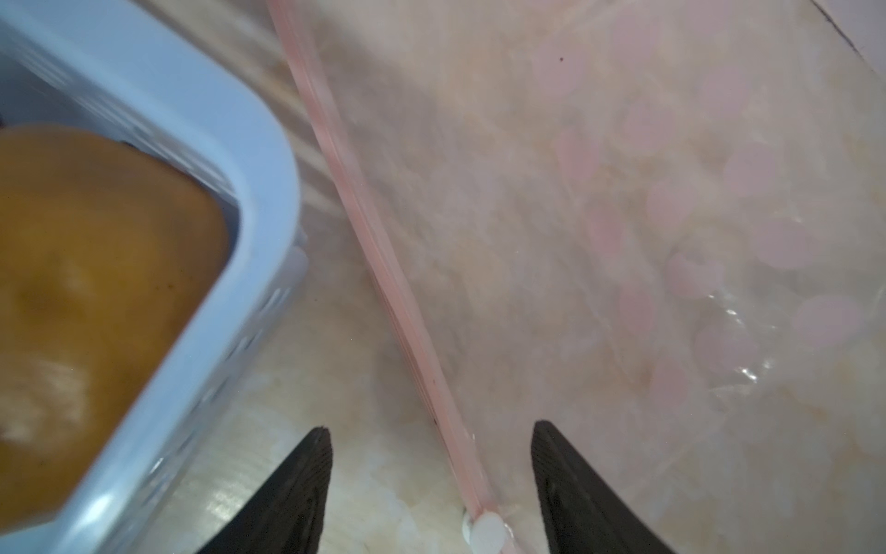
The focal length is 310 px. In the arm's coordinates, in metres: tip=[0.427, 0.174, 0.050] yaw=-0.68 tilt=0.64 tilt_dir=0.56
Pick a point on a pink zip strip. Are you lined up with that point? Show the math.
Pink zip strip: pixel (383, 268)
Where the gripper would land if lowered straight down: (415, 411)
Error right in the picture ≈ -0.015 m
Error up in the picture ≈ 0.053 m
Picture right, in the arm's axes = (cos(yaw), sin(yaw)) = (cos(-0.68), sin(-0.68)) = (0.778, -0.629)
Picture up, in the arm's axes = (-sin(yaw), cos(yaw)) = (0.629, 0.778)
Move = error right × picture right + error up × picture up = -0.015 × (0.778, -0.629) + 0.053 × (0.629, 0.778) = (0.022, 0.051) m
Goal = tip + move = (0.427, 0.174) + (0.022, 0.051) = (0.449, 0.225) m
Distance to move = √(0.022² + 0.051²) = 0.056 m
Lined up (within 0.02 m)? 0.056 ≥ 0.02, so no
